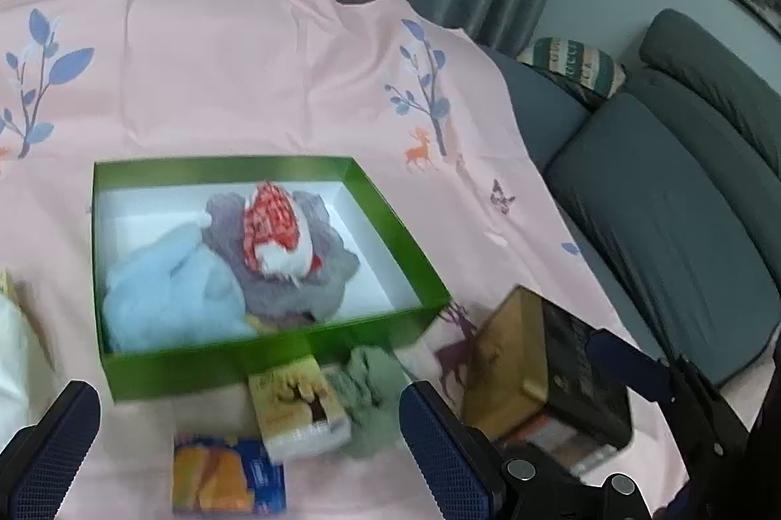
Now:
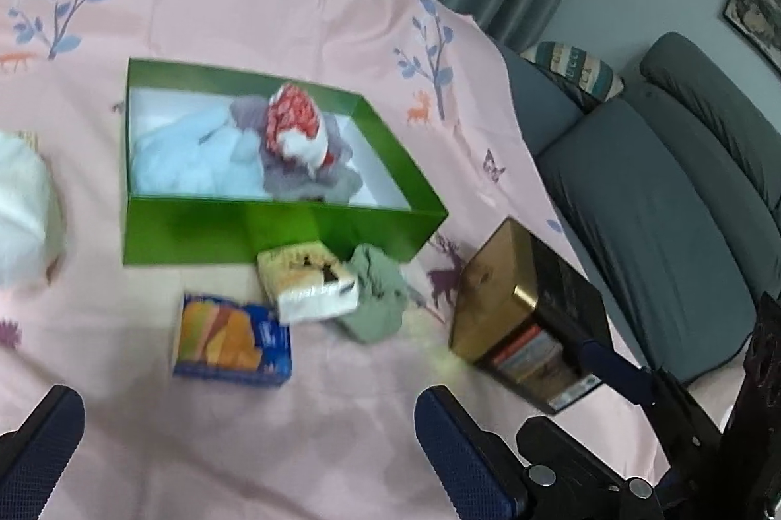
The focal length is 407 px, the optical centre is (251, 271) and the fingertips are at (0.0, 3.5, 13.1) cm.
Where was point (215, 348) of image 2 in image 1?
[208, 494]
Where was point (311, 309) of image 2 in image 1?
[301, 448]
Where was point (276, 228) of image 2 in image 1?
[265, 353]
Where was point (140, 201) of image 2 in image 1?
[115, 359]
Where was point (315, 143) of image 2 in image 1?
[297, 254]
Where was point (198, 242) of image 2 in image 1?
[186, 374]
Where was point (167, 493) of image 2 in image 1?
out of view
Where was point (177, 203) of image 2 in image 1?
[155, 355]
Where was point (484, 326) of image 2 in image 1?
[492, 417]
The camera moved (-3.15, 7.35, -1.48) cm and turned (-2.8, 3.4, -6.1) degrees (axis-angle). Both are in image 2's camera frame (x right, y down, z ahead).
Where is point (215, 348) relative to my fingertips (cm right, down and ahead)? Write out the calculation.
Same point in image 1: (208, 494)
Lens distortion: too large to triangulate
Estimated depth: about 23.5 cm
Right of the camera = (x - centre x) * depth / focal length = (215 - 251) * 23.5 / 407 = -2.1 cm
Down from the camera = (y - centre y) * depth / focal length = (348 - 271) * 23.5 / 407 = 4.4 cm
From the fingertips = (right, down, depth) - fingertips = (-2.1, 4.4, 23.5) - (0.0, 3.5, 13.1) = (-2.1, 0.9, 10.4) cm
Would the fingertips close on that exact spot? no
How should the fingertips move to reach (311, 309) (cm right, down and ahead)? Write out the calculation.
Same point in image 1: (301, 448)
Lens distortion: too large to triangulate
Estimated depth: about 24.9 cm
Right of the camera = (x - centre x) * depth / focal length = (311 - 251) * 24.9 / 407 = 3.7 cm
Down from the camera = (y - centre y) * depth / focal length = (309 - 271) * 24.9 / 407 = 2.3 cm
From the fingertips = (right, down, depth) - fingertips = (3.7, 2.3, 24.9) - (0.0, 3.5, 13.1) = (3.7, -1.2, 11.8) cm
Would the fingertips close on that exact spot? no
